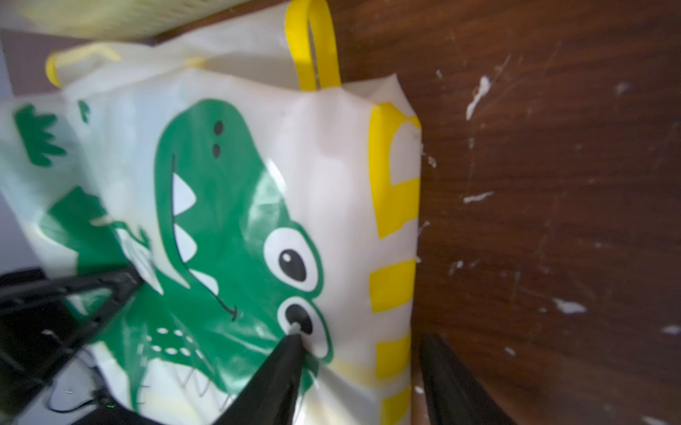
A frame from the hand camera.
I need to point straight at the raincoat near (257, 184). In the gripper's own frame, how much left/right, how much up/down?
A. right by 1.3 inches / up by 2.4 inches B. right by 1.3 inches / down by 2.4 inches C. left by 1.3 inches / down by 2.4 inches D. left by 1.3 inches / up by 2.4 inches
D
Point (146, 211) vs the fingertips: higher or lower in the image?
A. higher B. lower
A
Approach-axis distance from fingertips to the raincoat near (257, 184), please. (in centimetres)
1.1 centimetres
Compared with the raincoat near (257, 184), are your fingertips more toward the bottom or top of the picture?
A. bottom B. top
A
